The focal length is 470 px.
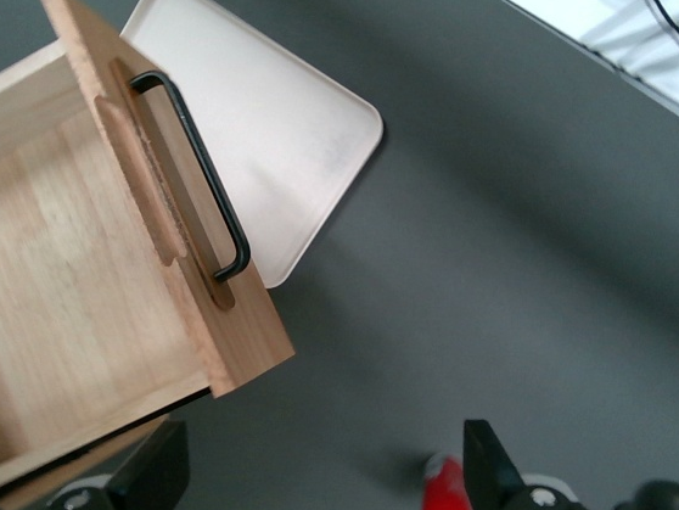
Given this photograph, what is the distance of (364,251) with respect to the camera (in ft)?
1.919

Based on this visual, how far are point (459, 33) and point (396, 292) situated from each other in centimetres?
32.1

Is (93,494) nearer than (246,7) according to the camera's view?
Yes

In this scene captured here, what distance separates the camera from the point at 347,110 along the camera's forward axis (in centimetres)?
58.9

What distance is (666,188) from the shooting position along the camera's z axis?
0.516 m

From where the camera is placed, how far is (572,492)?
1.751ft

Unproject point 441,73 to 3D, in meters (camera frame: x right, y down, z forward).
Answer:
(0.123, -0.219, 0.567)

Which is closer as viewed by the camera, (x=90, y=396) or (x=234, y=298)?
(x=234, y=298)

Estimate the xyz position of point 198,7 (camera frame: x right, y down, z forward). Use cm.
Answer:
(-18.6, -32.7, 63.0)

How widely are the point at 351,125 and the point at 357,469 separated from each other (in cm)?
43.3

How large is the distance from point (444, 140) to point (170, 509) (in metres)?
0.516

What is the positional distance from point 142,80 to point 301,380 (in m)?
0.396

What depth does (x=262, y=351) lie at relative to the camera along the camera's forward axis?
1.206 ft

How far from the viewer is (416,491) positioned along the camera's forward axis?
0.571m

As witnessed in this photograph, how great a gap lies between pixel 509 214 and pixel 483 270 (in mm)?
72

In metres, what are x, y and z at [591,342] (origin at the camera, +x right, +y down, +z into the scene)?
(0.293, 0.102, 0.531)

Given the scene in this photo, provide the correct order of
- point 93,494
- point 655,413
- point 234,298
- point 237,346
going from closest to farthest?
point 93,494
point 237,346
point 234,298
point 655,413

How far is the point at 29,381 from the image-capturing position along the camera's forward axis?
1.394ft

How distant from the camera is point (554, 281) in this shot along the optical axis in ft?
1.771

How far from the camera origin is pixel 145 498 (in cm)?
11.3

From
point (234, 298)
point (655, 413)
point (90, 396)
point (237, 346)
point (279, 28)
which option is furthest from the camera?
point (279, 28)

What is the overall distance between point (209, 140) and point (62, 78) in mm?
250

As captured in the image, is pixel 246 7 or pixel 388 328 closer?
pixel 388 328
